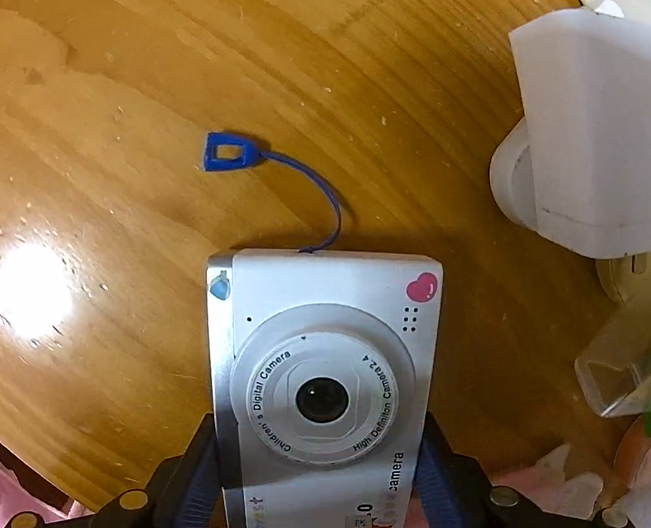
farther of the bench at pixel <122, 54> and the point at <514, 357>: the point at <514, 357>
